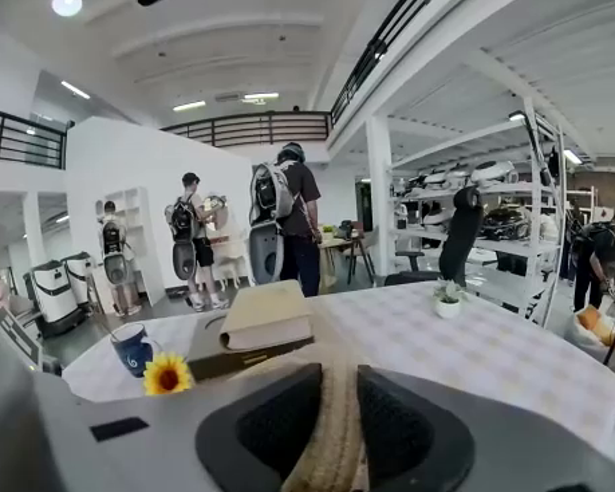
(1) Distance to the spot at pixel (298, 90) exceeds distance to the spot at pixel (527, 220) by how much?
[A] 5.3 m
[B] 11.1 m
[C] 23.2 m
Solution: A
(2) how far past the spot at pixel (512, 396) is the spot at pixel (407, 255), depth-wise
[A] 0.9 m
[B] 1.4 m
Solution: B
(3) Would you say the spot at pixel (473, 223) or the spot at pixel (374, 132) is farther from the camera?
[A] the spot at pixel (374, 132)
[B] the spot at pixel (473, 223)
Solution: A
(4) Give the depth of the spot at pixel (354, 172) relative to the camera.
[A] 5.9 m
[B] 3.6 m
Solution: A
